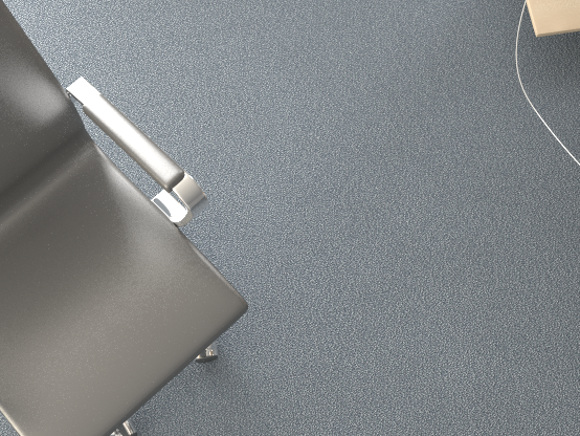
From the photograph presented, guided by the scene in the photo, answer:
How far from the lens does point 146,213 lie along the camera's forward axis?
1.89 meters

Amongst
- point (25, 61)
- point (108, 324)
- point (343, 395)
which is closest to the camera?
point (25, 61)

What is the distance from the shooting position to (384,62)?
2.58m

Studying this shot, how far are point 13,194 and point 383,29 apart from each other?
3.92ft

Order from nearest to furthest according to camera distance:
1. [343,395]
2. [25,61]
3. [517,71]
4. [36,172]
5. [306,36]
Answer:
1. [25,61]
2. [36,172]
3. [343,395]
4. [517,71]
5. [306,36]

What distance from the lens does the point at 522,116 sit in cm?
251

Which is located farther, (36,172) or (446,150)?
(446,150)

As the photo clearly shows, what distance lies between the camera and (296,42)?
2608mm

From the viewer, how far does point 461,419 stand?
224 centimetres

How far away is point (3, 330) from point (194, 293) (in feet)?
1.25

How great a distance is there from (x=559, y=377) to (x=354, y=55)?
1021 mm

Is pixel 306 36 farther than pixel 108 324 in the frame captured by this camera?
Yes

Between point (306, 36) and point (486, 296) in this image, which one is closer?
point (486, 296)

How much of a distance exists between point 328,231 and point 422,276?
0.27m

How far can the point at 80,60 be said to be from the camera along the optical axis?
103 inches

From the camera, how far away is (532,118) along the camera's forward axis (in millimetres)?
2503

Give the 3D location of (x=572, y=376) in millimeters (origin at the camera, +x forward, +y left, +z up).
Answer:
(2267, -687, -387)

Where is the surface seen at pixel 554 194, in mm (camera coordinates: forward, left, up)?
(2428, -690, 61)

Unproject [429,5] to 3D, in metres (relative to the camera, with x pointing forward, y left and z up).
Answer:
(2.63, -0.40, 0.60)

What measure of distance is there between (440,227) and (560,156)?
381 mm

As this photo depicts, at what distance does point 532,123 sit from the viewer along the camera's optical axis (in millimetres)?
2500

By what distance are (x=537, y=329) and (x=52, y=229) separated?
1201mm

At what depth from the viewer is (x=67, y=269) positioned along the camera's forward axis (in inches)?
73.0
